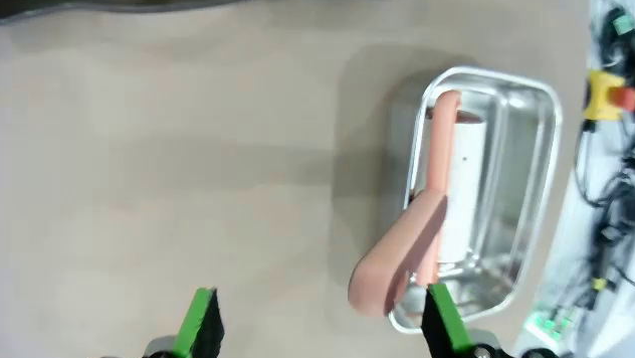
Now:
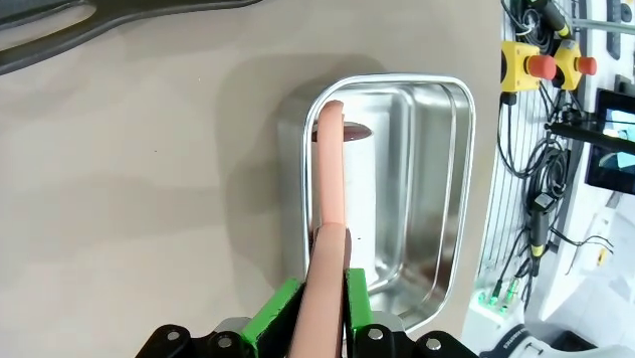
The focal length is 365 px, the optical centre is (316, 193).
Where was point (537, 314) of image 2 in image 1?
[585, 349]
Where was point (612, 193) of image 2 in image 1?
out of view
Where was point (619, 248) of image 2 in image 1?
out of view
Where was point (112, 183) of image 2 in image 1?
[239, 130]
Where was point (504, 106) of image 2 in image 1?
[584, 133]
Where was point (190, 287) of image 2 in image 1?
[288, 238]
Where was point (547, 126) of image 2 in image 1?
[622, 159]
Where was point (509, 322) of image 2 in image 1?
[560, 347]
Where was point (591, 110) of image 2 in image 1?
out of view
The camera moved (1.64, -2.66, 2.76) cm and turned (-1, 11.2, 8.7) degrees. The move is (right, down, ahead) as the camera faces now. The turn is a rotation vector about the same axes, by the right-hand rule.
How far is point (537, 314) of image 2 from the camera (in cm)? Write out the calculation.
Match in image 1: (585, 349)
Lens distortion: too large to triangulate
Depth ≈ 90.7 cm
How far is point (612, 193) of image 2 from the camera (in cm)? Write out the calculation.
Match in image 1: out of view, so can't triangulate
Depth ≈ 98.7 cm
